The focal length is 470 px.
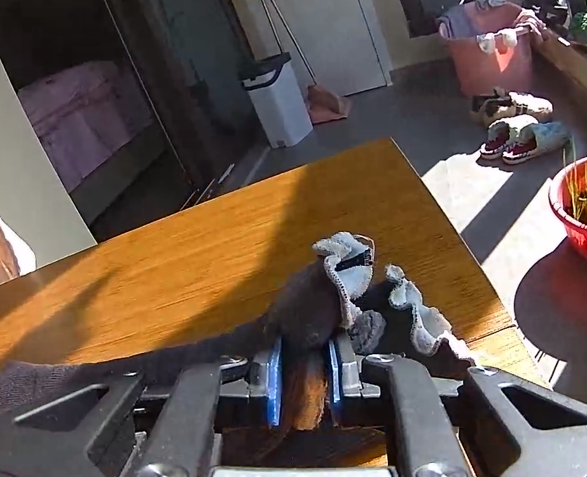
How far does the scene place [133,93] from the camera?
2259mm

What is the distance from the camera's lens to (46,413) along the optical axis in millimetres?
72

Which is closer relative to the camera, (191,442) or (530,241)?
(191,442)

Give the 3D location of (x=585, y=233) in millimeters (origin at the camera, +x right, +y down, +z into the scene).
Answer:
(550, -6, 777)

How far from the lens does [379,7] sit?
7.222ft

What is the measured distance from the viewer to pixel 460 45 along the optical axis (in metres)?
1.699

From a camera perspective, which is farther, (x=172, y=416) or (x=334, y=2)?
(x=334, y=2)

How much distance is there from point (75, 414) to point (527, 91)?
6.401 ft

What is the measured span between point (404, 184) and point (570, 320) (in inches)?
24.44

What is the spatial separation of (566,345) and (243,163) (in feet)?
5.221

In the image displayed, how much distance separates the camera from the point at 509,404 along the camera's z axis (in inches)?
2.88

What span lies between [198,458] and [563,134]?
148.2 centimetres

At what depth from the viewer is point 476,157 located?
1408 millimetres

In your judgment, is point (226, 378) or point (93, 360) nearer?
point (226, 378)

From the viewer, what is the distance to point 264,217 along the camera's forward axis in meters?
0.381

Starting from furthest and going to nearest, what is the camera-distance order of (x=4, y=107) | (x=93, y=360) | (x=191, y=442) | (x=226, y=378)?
1. (x=4, y=107)
2. (x=93, y=360)
3. (x=226, y=378)
4. (x=191, y=442)

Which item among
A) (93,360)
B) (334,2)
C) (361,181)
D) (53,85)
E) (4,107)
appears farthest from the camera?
(334,2)

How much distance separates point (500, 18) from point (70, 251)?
1887mm

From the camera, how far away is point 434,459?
0.061 meters

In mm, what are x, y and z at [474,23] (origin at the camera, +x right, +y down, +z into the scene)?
(808, -958, 1865)

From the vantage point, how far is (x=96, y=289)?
0.384m

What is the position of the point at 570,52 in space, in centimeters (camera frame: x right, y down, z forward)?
(99.0, -66.0, 139.4)

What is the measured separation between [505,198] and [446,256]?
3.428 feet
